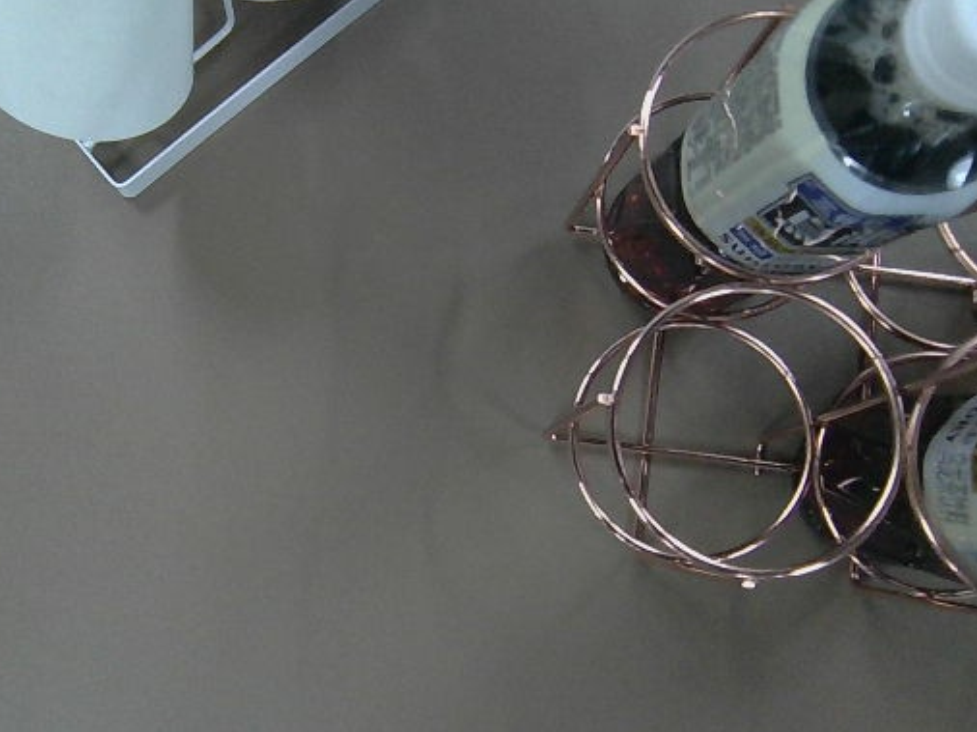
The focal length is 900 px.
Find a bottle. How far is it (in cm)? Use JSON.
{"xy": [844, 145], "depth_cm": 19.6}
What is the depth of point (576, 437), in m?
0.369
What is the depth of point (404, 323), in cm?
37.8
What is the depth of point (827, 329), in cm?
37.4
